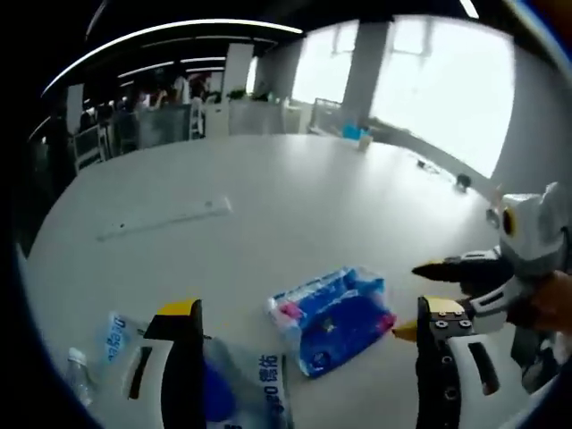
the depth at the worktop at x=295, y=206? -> 0.38 m
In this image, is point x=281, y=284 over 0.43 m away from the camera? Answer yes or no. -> No
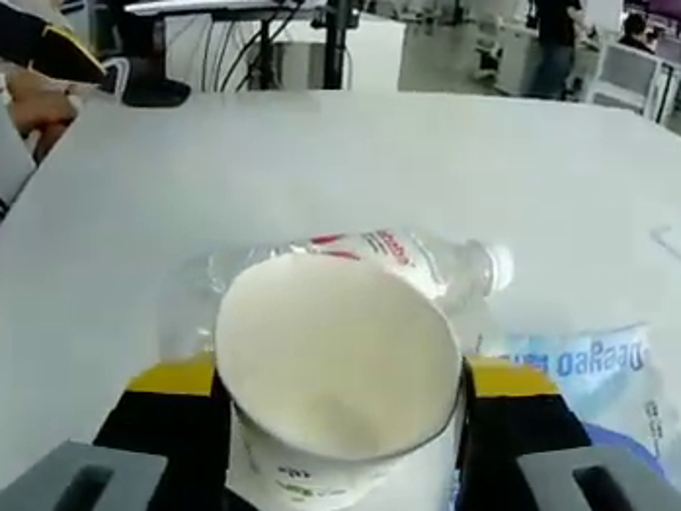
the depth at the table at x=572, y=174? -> 0.42 m
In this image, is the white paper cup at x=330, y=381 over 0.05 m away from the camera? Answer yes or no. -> Yes
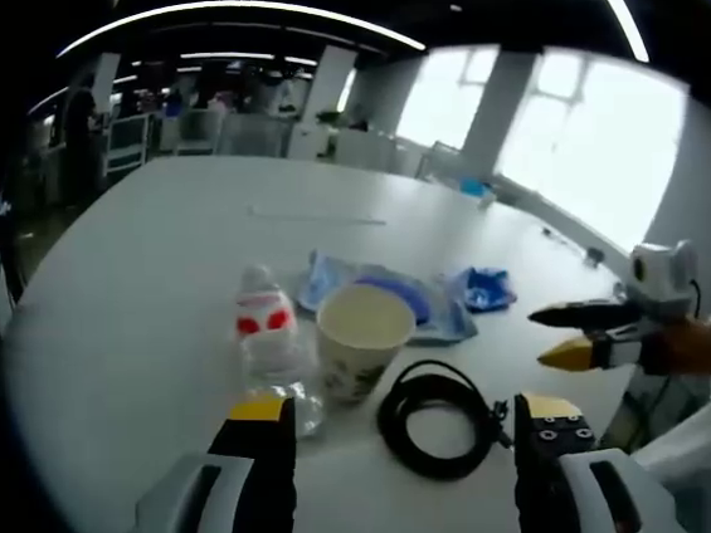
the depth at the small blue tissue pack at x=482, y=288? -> 0.41 m
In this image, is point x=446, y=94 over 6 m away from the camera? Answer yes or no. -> No
